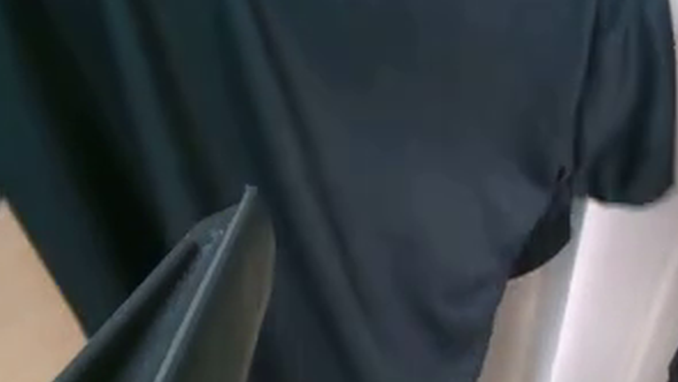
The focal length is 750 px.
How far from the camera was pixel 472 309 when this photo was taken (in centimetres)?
64.3

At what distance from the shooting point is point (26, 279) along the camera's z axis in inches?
65.94

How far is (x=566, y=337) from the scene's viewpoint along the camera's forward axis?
0.899 m

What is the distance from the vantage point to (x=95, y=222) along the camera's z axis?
0.593 m

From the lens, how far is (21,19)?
50.8 cm

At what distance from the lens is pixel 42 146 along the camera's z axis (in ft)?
1.790

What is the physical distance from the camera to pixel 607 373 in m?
0.945

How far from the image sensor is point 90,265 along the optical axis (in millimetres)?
613

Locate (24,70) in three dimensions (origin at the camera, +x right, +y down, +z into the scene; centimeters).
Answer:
(-19.0, -7.3, 51.6)

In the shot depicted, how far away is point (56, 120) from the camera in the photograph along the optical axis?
541mm
